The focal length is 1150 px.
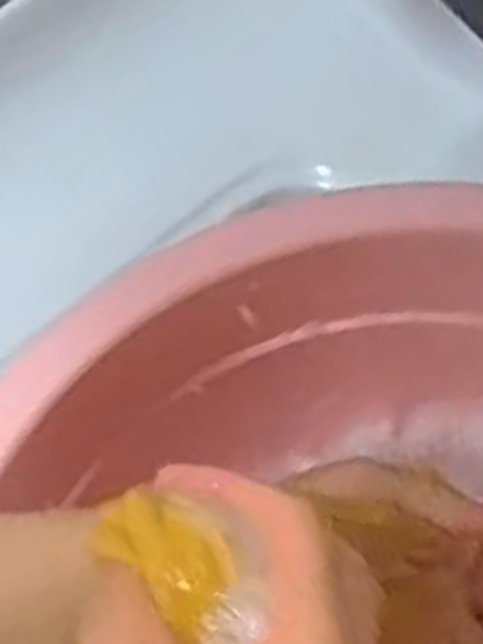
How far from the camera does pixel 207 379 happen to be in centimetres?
48.6

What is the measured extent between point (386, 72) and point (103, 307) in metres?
0.26

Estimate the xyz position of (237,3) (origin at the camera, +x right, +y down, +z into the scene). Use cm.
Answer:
(-0.1, -16.4, 63.1)

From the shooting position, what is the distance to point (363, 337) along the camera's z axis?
0.51 m

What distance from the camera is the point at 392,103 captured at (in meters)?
0.63

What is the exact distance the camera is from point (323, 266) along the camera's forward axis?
46.3 cm

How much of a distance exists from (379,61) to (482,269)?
0.615 ft

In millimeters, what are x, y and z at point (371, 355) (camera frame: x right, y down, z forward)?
(58, 15, 514)

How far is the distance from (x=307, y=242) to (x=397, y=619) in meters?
0.15

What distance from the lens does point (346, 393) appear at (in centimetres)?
53.3

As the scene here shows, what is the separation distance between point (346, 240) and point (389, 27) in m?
0.20

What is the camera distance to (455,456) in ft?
1.85

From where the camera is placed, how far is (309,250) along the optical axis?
456 millimetres

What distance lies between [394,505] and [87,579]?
148mm

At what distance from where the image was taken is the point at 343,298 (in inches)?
18.97

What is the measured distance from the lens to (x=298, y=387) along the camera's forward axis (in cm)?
52.0

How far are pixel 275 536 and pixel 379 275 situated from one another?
0.621 feet

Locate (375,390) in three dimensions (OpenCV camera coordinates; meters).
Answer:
(0.062, 0.032, 0.533)
